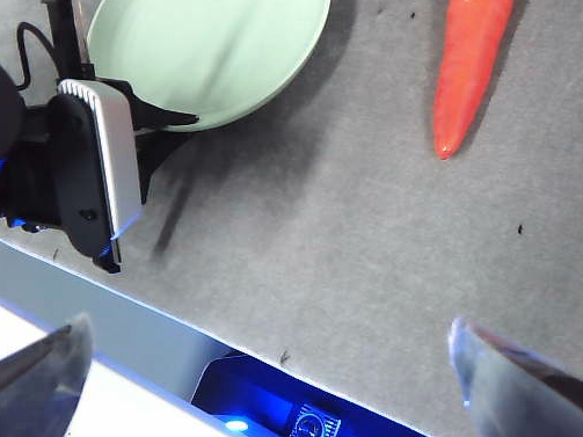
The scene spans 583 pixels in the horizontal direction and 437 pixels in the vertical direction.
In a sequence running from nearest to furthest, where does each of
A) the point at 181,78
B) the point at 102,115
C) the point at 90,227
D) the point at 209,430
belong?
the point at 102,115 < the point at 90,227 < the point at 209,430 < the point at 181,78

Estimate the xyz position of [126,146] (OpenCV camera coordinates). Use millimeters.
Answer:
(-79, -35, 250)

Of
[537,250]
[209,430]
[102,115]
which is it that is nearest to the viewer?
[102,115]

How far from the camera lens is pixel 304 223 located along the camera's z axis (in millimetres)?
355

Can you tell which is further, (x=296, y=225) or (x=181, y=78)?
(x=181, y=78)

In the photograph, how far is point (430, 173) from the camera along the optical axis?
334 mm

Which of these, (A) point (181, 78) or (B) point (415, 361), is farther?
(A) point (181, 78)

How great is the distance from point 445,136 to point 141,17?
282 mm

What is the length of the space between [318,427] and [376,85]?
69.0cm

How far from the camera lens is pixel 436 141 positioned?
323 millimetres

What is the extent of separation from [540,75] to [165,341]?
102.8 cm

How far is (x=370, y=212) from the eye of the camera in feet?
1.119

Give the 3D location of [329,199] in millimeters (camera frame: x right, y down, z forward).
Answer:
(26, -13, 353)

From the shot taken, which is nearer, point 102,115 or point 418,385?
point 102,115

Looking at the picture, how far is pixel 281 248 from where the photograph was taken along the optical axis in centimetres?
35.7

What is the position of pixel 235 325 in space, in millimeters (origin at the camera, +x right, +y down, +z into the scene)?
(-38, 73, 354)

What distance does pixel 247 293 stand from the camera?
0.357m

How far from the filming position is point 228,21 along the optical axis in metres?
0.417

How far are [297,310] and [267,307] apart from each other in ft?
0.071

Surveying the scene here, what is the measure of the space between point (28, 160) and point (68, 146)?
0.121 ft

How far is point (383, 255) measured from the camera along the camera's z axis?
33.1 cm

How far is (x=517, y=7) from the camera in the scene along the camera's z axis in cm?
34.2

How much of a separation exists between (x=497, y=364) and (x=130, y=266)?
329mm
